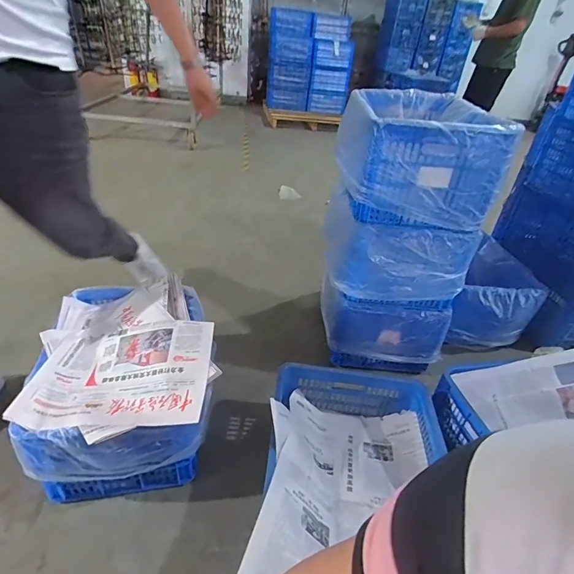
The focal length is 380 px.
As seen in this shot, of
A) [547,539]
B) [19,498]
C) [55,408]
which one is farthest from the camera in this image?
[19,498]

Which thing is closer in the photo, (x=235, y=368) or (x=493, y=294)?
(x=235, y=368)

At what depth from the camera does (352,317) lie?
3.760 feet

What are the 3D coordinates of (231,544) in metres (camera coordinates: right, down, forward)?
(-0.123, 0.573, 0.837)

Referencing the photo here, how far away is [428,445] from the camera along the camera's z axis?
3.045 ft

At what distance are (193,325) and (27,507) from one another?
53.9 centimetres

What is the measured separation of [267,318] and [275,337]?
0.268 ft

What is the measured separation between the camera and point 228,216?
2.07m

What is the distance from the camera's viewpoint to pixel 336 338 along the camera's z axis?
123.4 cm

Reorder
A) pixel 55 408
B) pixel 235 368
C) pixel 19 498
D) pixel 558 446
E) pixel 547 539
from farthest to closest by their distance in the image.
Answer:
pixel 235 368
pixel 19 498
pixel 55 408
pixel 558 446
pixel 547 539

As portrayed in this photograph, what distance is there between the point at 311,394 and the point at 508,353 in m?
0.81

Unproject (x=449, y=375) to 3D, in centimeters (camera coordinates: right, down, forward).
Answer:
(46.0, 25.2, 107.0)

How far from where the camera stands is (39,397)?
2.600ft

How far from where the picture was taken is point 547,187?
1.38 metres

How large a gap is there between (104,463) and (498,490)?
0.79 meters

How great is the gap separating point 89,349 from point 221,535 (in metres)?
0.54

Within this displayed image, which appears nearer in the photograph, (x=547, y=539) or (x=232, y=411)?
(x=547, y=539)

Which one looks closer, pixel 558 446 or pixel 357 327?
pixel 558 446

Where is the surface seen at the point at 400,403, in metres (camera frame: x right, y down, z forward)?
(0.329, 0.339, 1.094)

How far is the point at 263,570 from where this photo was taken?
628 mm

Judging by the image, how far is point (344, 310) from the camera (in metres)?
1.15

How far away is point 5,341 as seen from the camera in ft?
4.85

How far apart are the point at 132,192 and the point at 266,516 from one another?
5.163 ft
